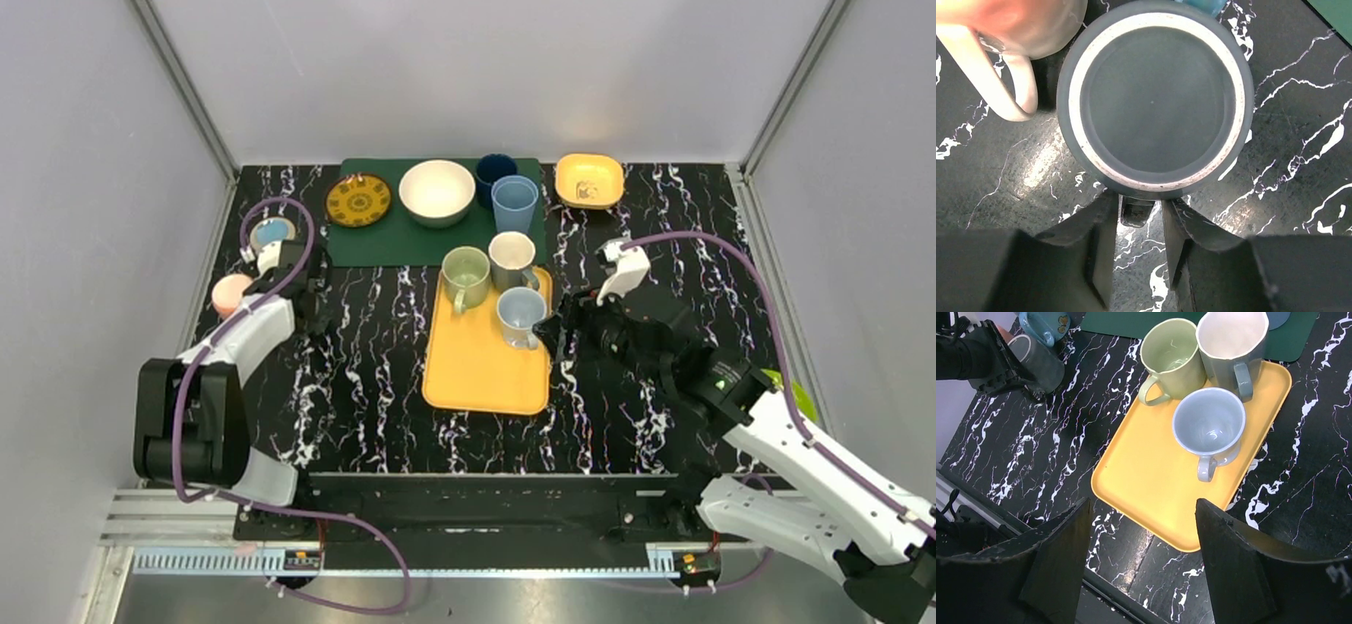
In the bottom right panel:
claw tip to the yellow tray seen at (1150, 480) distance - 26.0 centimeters
